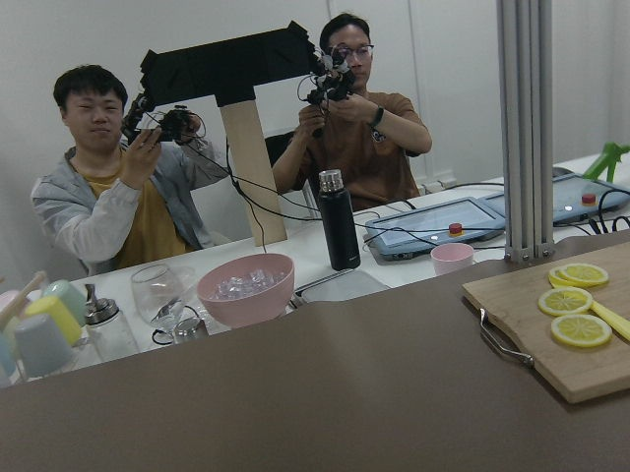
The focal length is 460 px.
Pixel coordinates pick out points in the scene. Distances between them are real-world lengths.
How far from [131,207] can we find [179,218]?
0.931 ft

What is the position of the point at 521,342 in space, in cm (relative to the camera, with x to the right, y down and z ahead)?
(23.1, 11.7, 51.4)

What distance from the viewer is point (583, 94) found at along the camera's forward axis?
246.3 cm

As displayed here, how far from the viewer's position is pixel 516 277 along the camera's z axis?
2.102 feet

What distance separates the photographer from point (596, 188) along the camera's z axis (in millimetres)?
1108

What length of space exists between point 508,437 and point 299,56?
0.995 metres

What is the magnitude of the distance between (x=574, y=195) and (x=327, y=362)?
838 millimetres

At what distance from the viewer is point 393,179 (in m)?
1.707

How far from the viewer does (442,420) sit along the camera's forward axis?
45.6cm

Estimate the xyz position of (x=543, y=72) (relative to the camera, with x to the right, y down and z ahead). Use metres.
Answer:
(0.305, -0.223, 0.611)

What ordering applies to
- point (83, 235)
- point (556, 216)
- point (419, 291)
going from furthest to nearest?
1. point (83, 235)
2. point (556, 216)
3. point (419, 291)

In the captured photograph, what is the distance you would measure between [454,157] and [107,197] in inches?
81.23

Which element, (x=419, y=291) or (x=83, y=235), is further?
(x=83, y=235)

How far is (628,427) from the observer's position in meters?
0.405

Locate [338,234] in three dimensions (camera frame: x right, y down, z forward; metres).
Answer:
(0.050, -0.009, 1.005)

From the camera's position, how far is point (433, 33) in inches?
96.81

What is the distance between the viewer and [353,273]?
937 mm

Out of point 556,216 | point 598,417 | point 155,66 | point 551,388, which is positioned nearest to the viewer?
point 598,417

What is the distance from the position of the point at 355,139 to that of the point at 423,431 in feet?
4.345

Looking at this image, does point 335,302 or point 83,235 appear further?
point 83,235

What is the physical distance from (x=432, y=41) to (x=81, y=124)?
1906mm

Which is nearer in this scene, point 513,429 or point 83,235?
point 513,429

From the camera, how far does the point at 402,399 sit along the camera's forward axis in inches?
19.47
